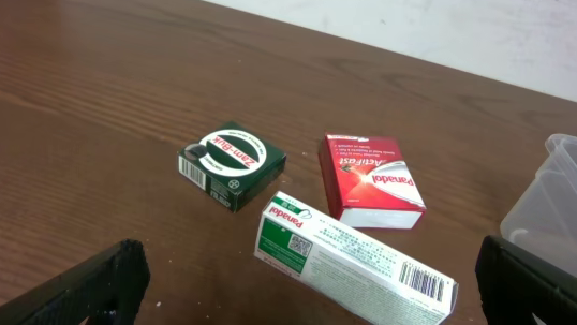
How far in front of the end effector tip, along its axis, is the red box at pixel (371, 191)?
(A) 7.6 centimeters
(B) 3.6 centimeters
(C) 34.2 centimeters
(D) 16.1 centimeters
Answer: D
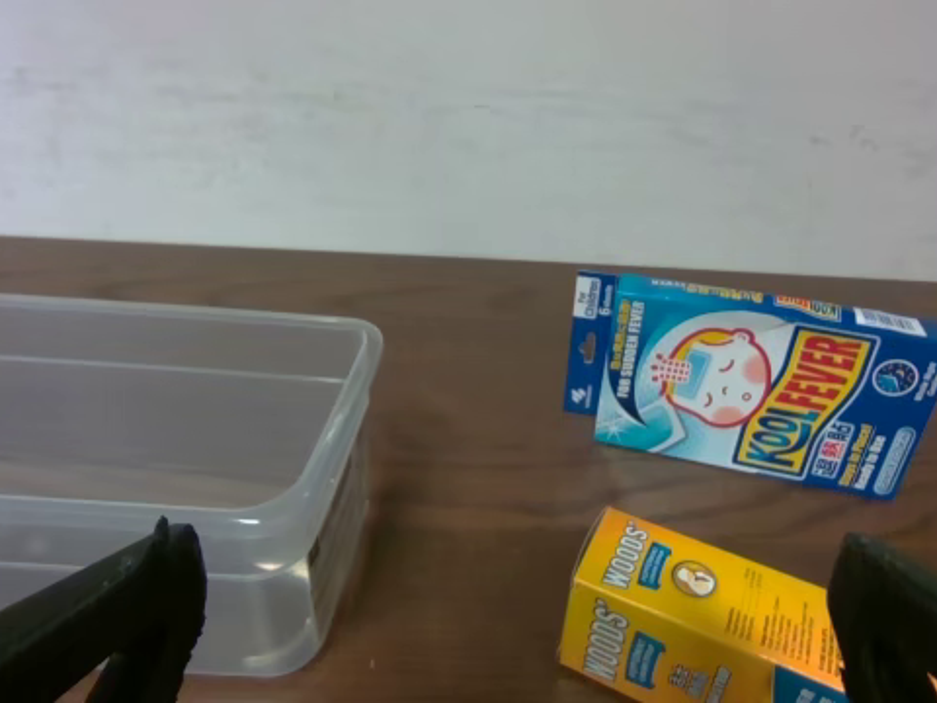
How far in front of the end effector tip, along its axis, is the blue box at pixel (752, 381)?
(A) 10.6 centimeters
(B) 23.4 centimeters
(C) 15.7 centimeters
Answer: B
